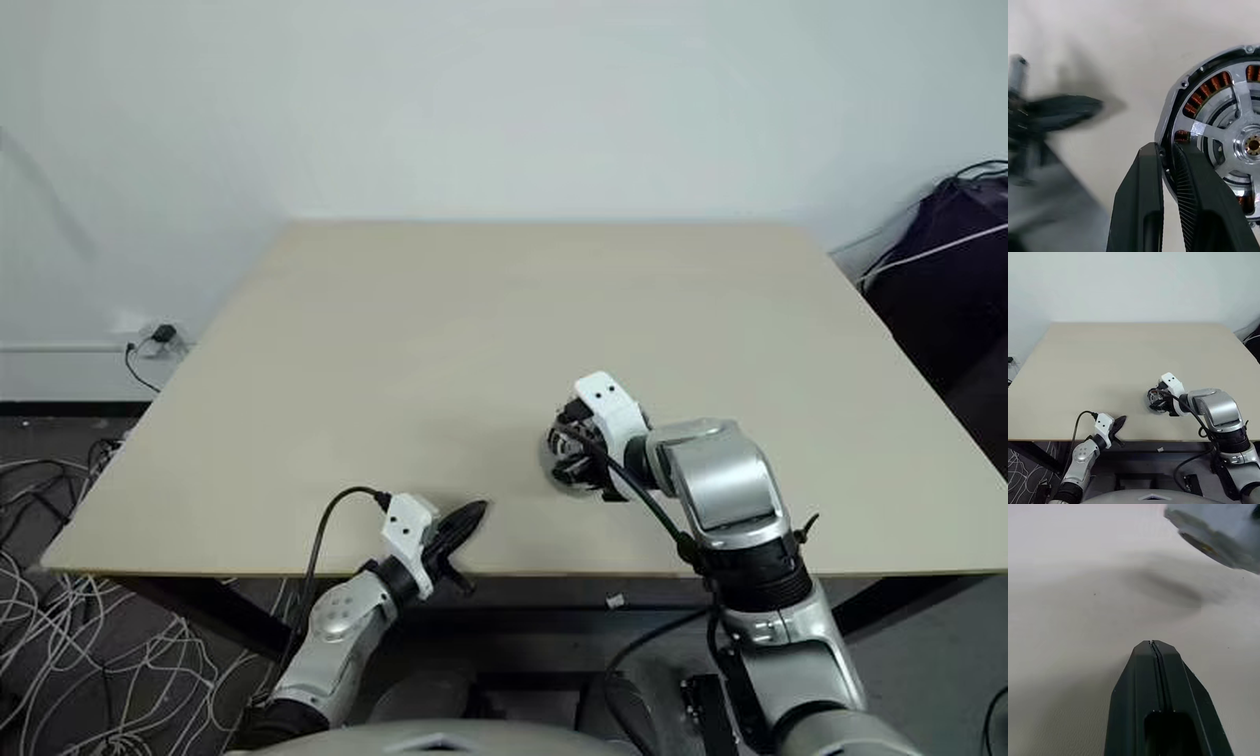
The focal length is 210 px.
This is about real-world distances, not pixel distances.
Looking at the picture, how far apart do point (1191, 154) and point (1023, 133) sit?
0.162 m

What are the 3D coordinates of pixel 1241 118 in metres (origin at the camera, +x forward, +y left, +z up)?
(0.089, -0.047, 0.003)

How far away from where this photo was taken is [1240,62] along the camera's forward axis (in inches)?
3.45

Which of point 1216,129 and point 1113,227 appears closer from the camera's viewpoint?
point 1113,227

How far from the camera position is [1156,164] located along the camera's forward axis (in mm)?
73

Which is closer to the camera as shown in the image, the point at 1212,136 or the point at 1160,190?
the point at 1160,190

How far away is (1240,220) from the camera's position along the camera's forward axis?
0.057 meters

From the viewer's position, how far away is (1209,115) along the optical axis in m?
0.094

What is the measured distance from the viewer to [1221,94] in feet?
0.302

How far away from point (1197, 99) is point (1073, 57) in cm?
17.9

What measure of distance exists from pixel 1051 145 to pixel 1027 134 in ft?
0.124

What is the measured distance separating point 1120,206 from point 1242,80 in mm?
73

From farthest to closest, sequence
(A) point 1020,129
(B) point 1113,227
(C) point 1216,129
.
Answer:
(A) point 1020,129 > (C) point 1216,129 > (B) point 1113,227

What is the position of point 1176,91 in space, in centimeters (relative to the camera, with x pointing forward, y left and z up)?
(9.4, -1.9, 1.6)

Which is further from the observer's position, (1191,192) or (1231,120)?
(1231,120)

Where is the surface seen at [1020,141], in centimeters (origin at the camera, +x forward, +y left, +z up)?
(18.7, 10.1, -1.4)

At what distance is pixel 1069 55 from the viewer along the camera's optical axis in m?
0.233

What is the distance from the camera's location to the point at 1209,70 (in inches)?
3.61

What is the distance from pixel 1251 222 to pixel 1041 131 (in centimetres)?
17.6

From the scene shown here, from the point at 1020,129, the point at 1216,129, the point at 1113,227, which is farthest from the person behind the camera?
the point at 1020,129

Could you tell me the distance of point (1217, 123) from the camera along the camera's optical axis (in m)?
0.094

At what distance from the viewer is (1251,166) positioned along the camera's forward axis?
0.295ft
